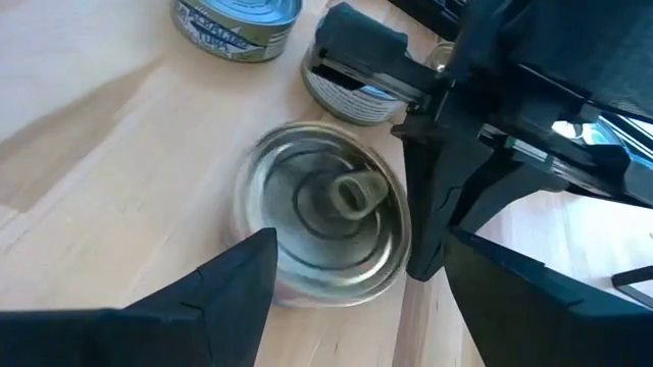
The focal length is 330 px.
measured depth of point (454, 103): 13.9 cm.
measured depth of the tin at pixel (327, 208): 16.0 cm.
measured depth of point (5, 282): 12.4 cm.
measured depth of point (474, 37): 14.1 cm.
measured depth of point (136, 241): 14.9 cm.
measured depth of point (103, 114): 17.1 cm.
